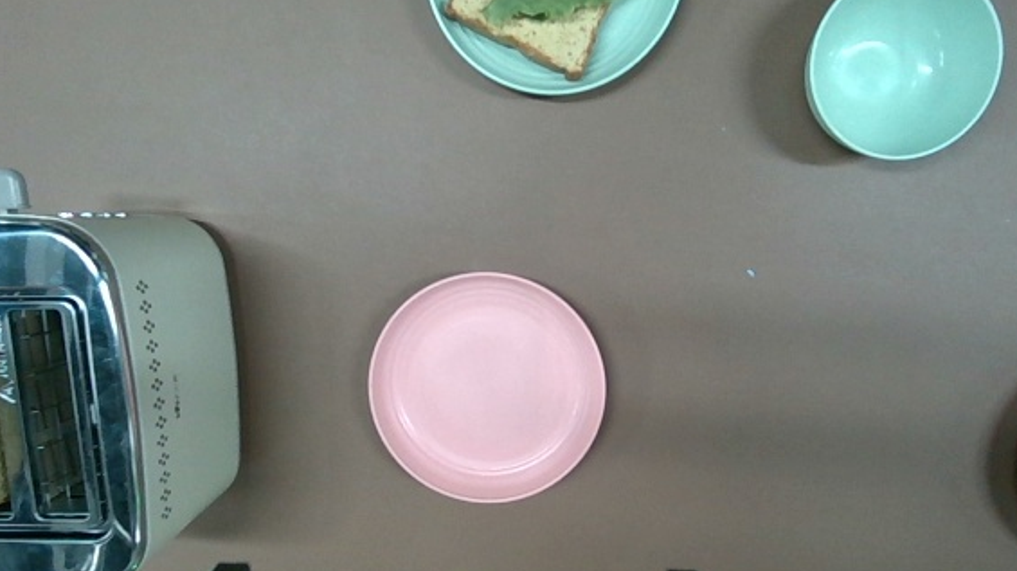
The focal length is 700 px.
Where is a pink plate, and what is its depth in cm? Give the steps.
Position in the image: (488, 384)
Edges: (368, 388), (605, 388)
Apparent span = 605 − 368 = 237 px
Real span ≈ 20.3 cm
Depth = focal length × real span / apparent span = 700 × 20.3 / 237 = 60.0 cm
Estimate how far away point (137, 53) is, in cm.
57.1
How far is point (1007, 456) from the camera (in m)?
0.59
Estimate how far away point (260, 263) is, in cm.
59.8
